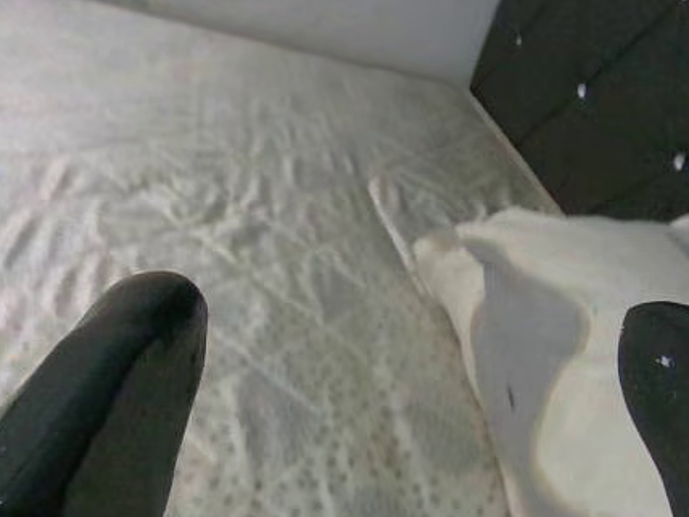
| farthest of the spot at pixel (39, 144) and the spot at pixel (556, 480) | The spot at pixel (39, 144). |
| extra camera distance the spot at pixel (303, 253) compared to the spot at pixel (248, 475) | 26.1cm. |
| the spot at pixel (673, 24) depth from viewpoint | 83.4cm. |
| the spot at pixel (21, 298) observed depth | 56.0cm. |
